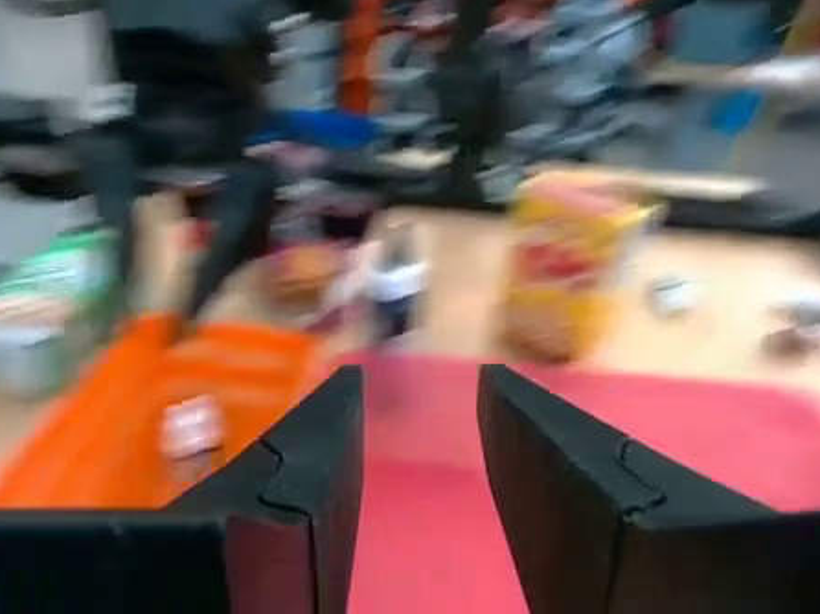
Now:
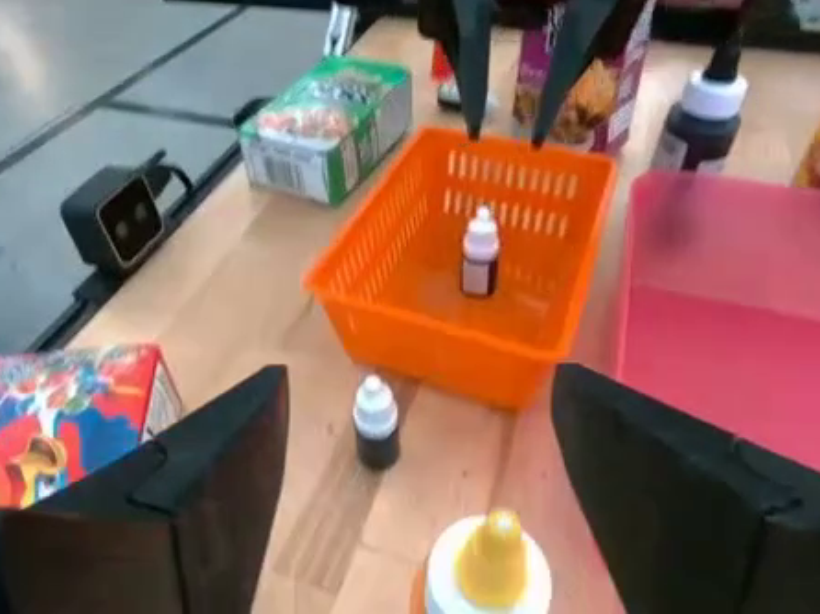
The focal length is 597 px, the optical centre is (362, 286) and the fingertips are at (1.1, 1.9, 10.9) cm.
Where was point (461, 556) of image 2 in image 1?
out of view
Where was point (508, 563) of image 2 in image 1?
out of view
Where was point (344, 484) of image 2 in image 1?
out of view
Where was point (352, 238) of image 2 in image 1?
[42, 446]
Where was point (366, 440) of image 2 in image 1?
out of view
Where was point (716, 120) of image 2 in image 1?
[392, 302]
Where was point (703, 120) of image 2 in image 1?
[383, 302]
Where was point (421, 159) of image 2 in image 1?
[137, 349]
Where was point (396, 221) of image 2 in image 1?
[109, 416]
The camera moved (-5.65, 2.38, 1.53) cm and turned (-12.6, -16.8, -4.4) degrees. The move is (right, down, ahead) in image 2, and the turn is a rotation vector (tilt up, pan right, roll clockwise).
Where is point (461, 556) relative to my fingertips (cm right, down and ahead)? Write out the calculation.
In image 1: out of view, so can't triangulate
Depth ~ 12.7 cm
Right of the camera = (x - centre x) * depth / focal length = (461 - 362) * 12.7 / 597 = 2.1 cm
Down from the camera = (y - centre y) * depth / focal length = (556 - 286) * 12.7 / 597 = 5.7 cm
From the fingertips = (right, down, depth) - fingertips = (2.1, 5.7, 12.7) - (1.1, 1.9, 10.9) = (1.0, 3.8, 1.8) cm
Is that point where the fingertips would close? no
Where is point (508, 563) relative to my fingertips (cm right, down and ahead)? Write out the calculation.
In image 1: out of view, so can't triangulate
Depth ~ 11.8 cm
Right of the camera = (x - centre x) * depth / focal length = (508 - 362) * 11.8 / 597 = 2.9 cm
Down from the camera = (y - centre y) * depth / focal length = (563 - 286) * 11.8 / 597 = 5.5 cm
From the fingertips = (right, down, depth) - fingertips = (2.9, 5.5, 11.8) - (1.1, 1.9, 10.9) = (1.8, 3.6, 0.9) cm
Is that point where the fingertips would close? no
